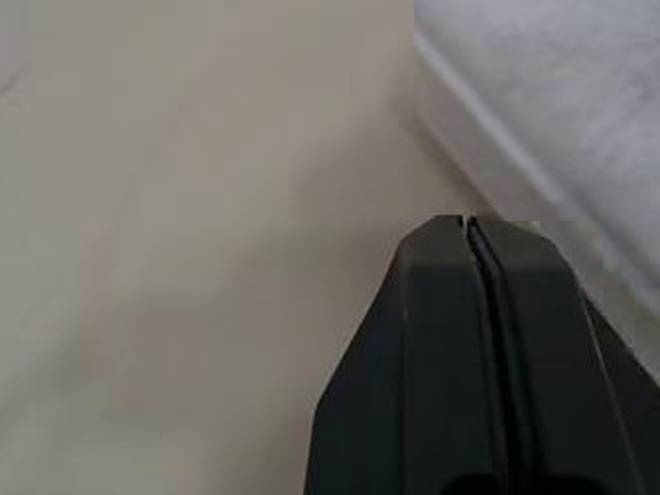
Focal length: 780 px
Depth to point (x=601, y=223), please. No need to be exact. Around 0.09 metres
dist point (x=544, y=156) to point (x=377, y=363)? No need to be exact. Around 0.05 metres
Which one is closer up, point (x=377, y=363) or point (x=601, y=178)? Point (x=377, y=363)
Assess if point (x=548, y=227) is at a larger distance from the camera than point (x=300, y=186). No
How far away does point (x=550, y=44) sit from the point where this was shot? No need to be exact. Around 0.10 metres
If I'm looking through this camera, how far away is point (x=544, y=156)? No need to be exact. Around 0.10 metres
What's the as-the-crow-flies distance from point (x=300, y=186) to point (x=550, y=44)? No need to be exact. Around 0.05 metres
